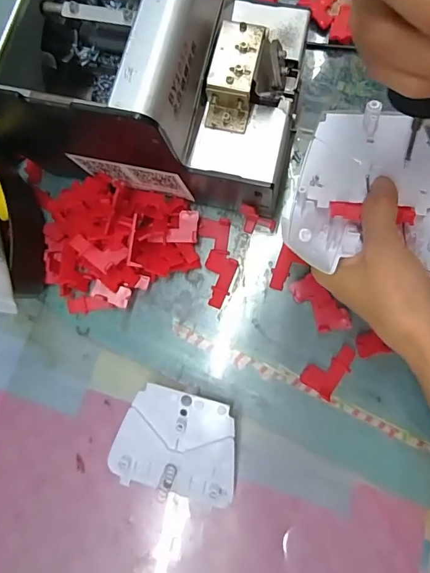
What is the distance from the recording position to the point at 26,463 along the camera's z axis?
327 mm

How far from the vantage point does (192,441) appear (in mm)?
298

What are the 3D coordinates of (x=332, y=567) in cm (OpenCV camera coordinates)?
(7.4, 16.7, 29.8)

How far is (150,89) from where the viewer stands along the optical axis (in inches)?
7.11

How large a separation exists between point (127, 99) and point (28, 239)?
171 millimetres

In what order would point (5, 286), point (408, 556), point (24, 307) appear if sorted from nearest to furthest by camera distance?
point (5, 286), point (408, 556), point (24, 307)

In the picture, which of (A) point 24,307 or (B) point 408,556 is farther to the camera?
(A) point 24,307

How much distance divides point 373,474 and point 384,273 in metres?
0.15

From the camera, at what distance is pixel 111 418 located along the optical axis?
31.9 centimetres

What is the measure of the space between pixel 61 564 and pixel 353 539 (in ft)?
0.61

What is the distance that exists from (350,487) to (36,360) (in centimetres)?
23.0

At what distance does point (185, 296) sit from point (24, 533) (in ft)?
0.59

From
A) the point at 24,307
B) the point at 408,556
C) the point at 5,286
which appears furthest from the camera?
the point at 24,307

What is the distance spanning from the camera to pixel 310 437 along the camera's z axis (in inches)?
11.98

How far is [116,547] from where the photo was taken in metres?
0.31

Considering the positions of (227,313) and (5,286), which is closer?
(5,286)

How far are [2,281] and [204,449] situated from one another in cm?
16.3

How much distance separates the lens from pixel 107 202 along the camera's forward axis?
308 mm

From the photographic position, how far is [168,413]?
0.30 metres

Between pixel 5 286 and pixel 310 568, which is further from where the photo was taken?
pixel 310 568

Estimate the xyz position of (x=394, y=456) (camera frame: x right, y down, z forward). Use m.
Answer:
(0.117, 0.105, 0.295)

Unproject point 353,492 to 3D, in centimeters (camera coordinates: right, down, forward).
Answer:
(9.1, 12.8, 30.2)

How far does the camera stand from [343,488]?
303 millimetres
